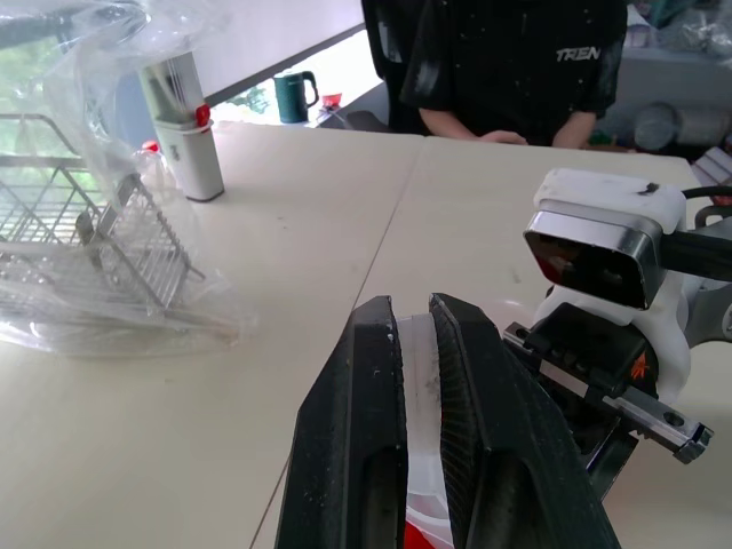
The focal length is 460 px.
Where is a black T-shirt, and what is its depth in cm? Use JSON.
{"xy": [563, 74], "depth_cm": 95.4}
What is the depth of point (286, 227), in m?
0.529
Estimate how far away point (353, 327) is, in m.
0.081
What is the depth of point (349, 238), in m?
0.510
